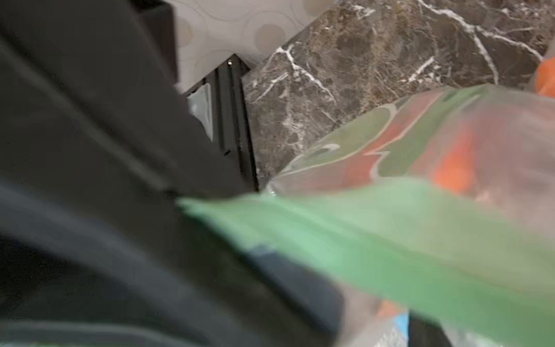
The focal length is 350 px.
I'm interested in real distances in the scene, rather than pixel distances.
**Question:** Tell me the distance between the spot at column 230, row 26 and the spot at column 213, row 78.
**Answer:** 0.094 m

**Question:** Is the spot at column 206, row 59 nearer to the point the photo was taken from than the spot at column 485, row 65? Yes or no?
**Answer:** no

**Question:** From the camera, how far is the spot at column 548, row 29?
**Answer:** 0.277 m

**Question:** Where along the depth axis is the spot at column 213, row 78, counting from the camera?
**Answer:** 0.652 m

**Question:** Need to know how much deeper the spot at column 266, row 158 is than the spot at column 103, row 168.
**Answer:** 0.413 m

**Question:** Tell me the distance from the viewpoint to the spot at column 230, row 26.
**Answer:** 0.607 m

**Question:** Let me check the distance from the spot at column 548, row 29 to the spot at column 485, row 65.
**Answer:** 0.067 m

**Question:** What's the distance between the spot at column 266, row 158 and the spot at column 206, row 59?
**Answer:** 0.275 m

